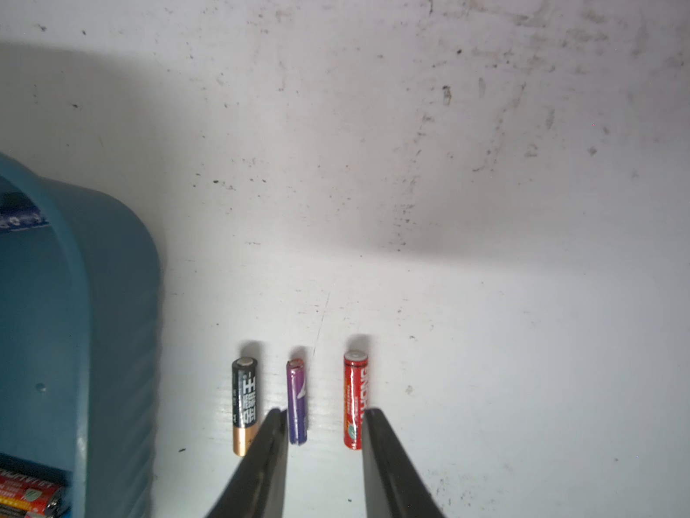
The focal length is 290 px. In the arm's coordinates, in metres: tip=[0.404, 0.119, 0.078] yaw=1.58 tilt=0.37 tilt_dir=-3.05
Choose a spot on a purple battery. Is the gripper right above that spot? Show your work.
Purple battery: at (295, 369)
Spot straight below the gripper: (324, 341)
Error right in the image ≈ -0.015 m
Error up in the image ≈ -0.012 m
Image right, in the arm's axes = (cos(yaw), sin(yaw)) = (cos(1.58), sin(1.58)) = (-0.009, 1.000)
Image up, in the arm's axes = (-sin(yaw), cos(yaw)) = (-1.000, -0.009)
Move = error right * image right + error up * image up = -0.015 * (-0.009, 1.000) + (-0.012) * (-1.000, -0.009) = (0.012, -0.015) m
Goal = tip + move = (0.404, 0.119) + (0.012, -0.015) = (0.416, 0.104) m
Distance to move = sqrt(0.012^2 + (-0.015)^2) = 0.019 m
Lined up (within 0.02 m)? 0.019 < 0.02, so yes
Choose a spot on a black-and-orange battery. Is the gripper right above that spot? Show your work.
Black-and-orange battery: at (245, 425)
Spot straight below the gripper: (324, 341)
Error right in the image ≈ -0.041 m
Error up in the image ≈ -0.041 m
Image right, in the arm's axes = (cos(yaw), sin(yaw)) = (cos(1.58), sin(1.58)) = (-0.009, 1.000)
Image up, in the arm's axes = (-sin(yaw), cos(yaw)) = (-1.000, -0.009)
Move = error right * image right + error up * image up = -0.041 * (-0.009, 1.000) + (-0.041) * (-1.000, -0.009) = (0.041, -0.041) m
Goal = tip + move = (0.404, 0.119) + (0.041, -0.041) = (0.445, 0.078) m
Distance to move = sqrt(0.041^2 + (-0.041)^2) = 0.058 m
Lined up (within 0.02 m)? 0.058 >= 0.02, so no
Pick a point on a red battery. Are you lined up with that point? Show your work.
Red battery: at (356, 385)
Spot straight below the gripper: (324, 341)
Error right in the image ≈ 0.018 m
Error up in the image ≈ -0.018 m
Image right, in the arm's axes = (cos(yaw), sin(yaw)) = (cos(1.58), sin(1.58)) = (-0.009, 1.000)
Image up, in the arm's axes = (-sin(yaw), cos(yaw)) = (-1.000, -0.009)
Move = error right * image right + error up * image up = 0.018 * (-0.009, 1.000) + (-0.018) * (-1.000, -0.009) = (0.018, 0.018) m
Goal = tip + move = (0.404, 0.119) + (0.018, 0.018) = (0.422, 0.137) m
Distance to move = sqrt(0.018^2 + 0.018^2) = 0.025 m
Lined up (within 0.02 m)? 0.025 >= 0.02, so no
